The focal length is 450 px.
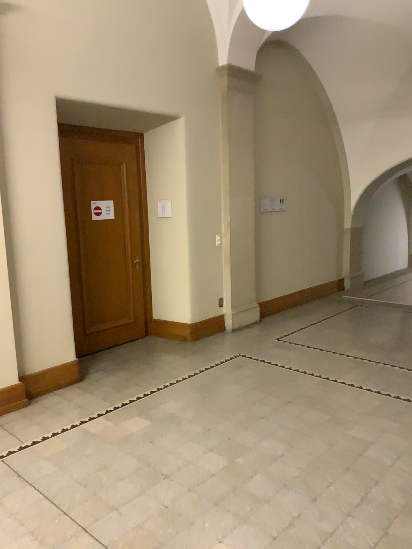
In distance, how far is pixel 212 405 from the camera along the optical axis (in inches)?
149

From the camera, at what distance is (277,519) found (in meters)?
2.44

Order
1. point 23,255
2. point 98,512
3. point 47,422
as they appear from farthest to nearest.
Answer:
point 23,255 → point 47,422 → point 98,512

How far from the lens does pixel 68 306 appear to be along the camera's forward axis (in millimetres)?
4375

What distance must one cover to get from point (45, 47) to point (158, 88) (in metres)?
1.29

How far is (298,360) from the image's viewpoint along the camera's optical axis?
4781 mm

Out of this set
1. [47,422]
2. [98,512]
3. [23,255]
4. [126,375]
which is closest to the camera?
[98,512]

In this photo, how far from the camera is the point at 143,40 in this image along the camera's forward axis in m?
4.73

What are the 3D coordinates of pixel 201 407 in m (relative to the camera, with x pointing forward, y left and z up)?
(3.76, 0.03, -1.15)

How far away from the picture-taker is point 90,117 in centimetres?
467

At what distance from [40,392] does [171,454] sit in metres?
1.60

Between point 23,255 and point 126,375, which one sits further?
point 126,375

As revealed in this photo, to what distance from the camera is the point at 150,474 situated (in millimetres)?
2863

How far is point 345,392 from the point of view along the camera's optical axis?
395 cm

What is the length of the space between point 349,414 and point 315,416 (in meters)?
0.27

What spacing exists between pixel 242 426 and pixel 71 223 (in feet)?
9.16

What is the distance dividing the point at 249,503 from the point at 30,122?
11.0ft

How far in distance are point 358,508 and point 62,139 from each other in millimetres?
4154

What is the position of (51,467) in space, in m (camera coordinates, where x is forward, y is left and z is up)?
(2.96, 1.00, -1.30)

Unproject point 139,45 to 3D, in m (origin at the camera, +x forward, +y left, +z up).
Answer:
(4.68, 0.68, 2.30)

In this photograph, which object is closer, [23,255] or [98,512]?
[98,512]

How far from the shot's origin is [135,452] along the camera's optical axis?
311cm
